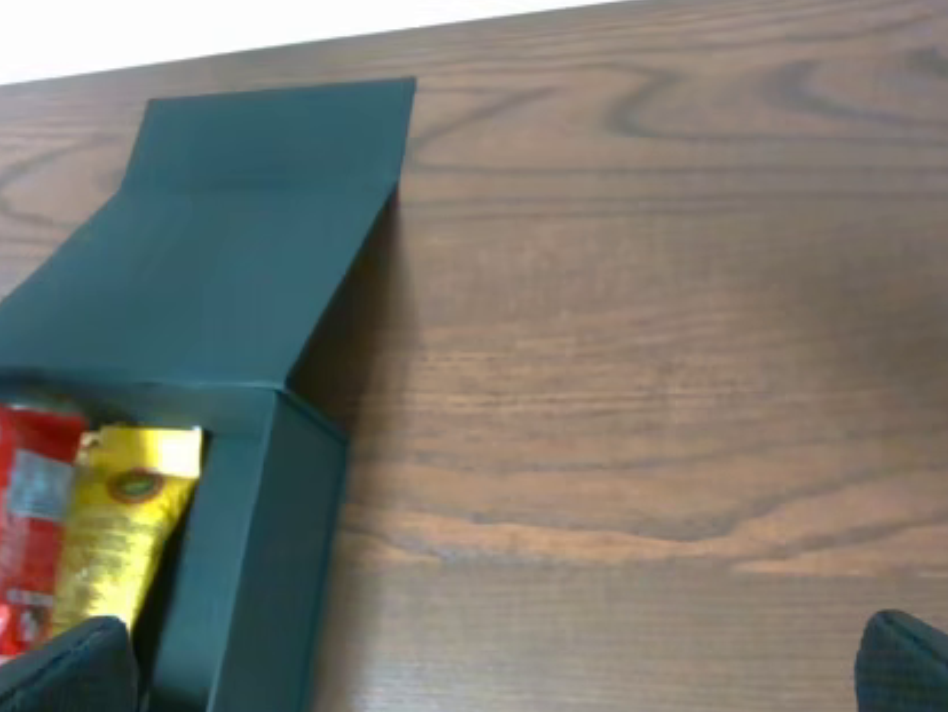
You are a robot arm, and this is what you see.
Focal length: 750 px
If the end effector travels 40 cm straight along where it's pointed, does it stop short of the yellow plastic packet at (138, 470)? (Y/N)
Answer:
N
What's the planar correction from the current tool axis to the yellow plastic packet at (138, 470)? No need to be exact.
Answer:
Go 0.19 m left and 0.13 m down.
